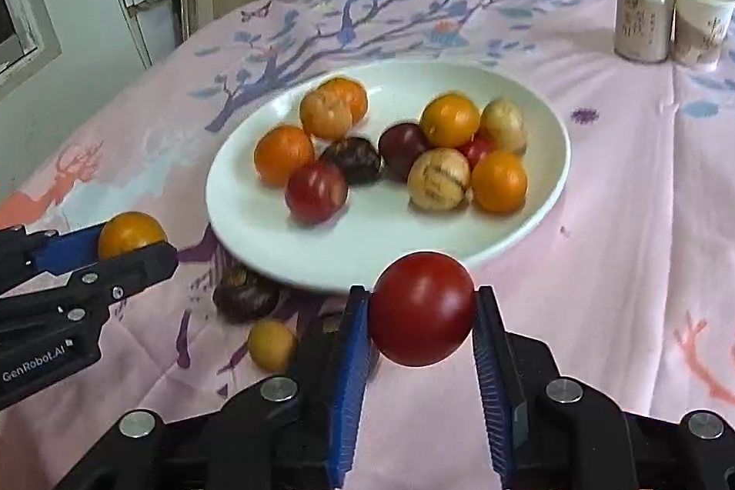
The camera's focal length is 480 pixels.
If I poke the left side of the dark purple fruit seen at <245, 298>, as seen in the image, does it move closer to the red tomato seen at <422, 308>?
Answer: yes
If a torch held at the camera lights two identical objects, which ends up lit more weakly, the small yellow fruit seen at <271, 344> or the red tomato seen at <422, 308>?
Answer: the small yellow fruit
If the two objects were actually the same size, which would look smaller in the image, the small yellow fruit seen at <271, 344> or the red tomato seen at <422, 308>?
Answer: the small yellow fruit
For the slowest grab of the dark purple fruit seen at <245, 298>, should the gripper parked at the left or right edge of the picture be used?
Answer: right
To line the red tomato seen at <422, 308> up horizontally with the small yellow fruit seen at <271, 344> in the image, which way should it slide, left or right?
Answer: left
